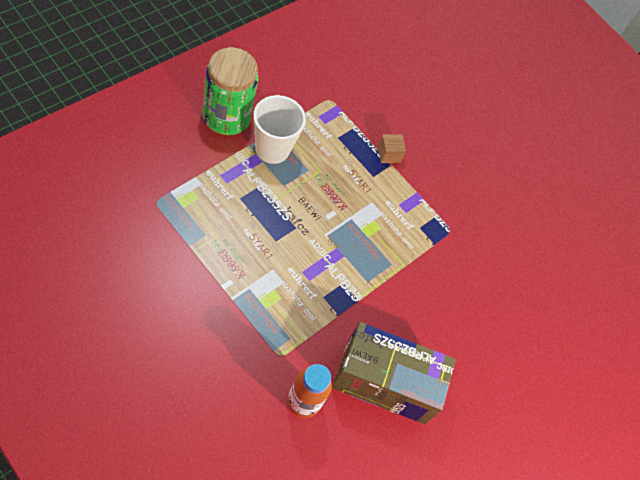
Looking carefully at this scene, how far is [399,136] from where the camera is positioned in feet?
3.868

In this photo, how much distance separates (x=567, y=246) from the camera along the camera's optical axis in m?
1.183

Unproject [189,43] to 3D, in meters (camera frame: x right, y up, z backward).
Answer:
(-0.341, 0.513, -2.148)

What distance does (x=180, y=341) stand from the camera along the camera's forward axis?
101.8 centimetres

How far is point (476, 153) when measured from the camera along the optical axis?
1.228 metres

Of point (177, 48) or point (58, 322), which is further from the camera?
point (177, 48)

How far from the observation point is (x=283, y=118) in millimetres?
1143

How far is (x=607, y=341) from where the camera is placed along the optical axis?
1124mm

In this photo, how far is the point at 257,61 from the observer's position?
1233 mm

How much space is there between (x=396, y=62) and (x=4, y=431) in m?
0.769

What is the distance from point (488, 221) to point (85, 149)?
1.872 feet

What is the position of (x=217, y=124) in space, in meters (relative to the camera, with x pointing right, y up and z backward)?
(-0.142, 0.160, -1.140)

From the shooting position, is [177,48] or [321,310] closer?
[321,310]

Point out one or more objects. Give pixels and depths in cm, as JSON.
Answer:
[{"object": "bottle", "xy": [309, 391], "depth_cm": 93.2}, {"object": "cube", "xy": [391, 148], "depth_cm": 116.7}]

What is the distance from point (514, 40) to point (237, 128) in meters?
0.505

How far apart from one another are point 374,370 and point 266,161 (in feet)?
1.148

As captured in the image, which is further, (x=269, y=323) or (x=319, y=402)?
(x=269, y=323)

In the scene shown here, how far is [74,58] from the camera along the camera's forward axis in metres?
2.063
